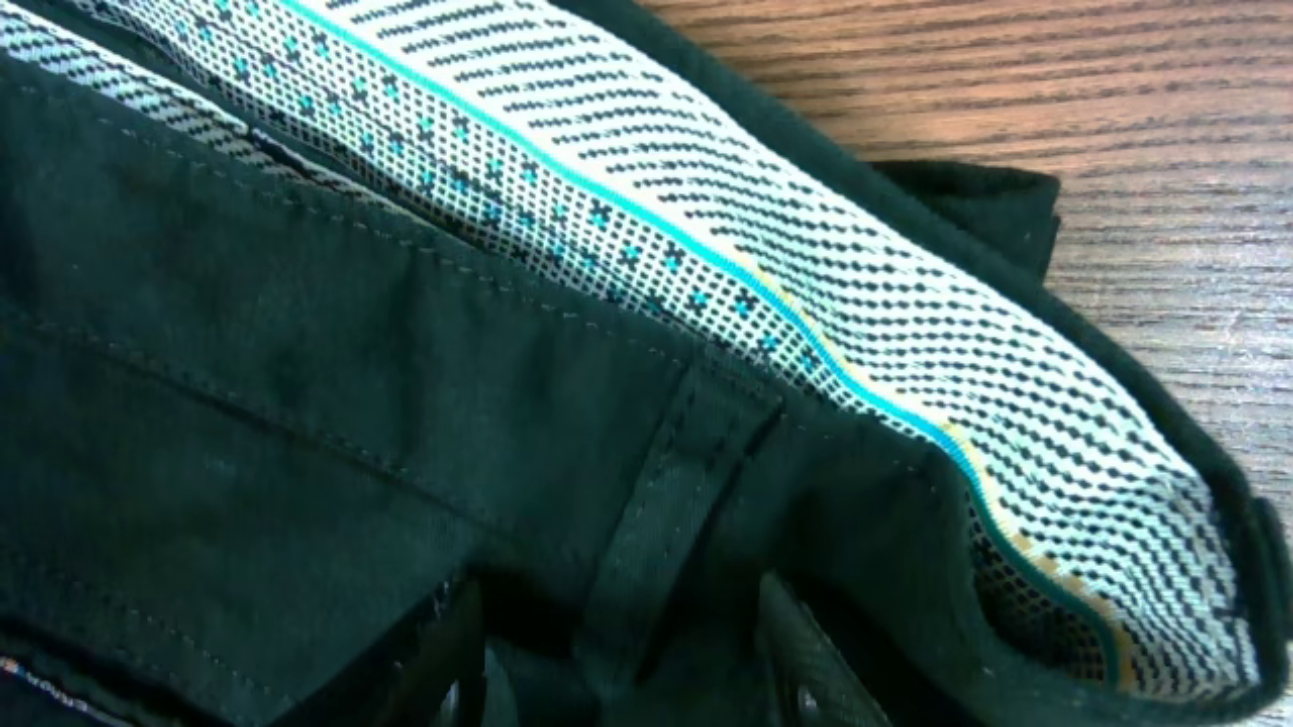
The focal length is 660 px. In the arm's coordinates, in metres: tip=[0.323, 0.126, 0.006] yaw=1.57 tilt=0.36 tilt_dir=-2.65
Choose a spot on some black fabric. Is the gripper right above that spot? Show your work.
Black fabric: at (330, 417)
Going straight down, the gripper lands at: (642, 592)
Gap right in the picture ~ -0.051 m
Gap up in the picture ~ 0.024 m
Picture right, in the arm's axes = (cos(yaw), sin(yaw)) = (cos(1.57), sin(1.57)) = (0.001, 1.000)
Picture up, in the arm's axes = (-sin(yaw), cos(yaw)) = (-1.000, 0.001)
Move = gap right * picture right + gap up * picture up = -0.051 * (0.001, 1.000) + 0.024 * (-1.000, 0.001) = (-0.024, -0.051) m
Goal = tip + move = (0.323, 0.126) + (-0.024, -0.051) = (0.299, 0.075) m
Distance to move = sqrt((-0.024)**2 + (-0.051)**2) = 0.056 m
Lined up (within 0.02 m)? 0.056 >= 0.02, so no
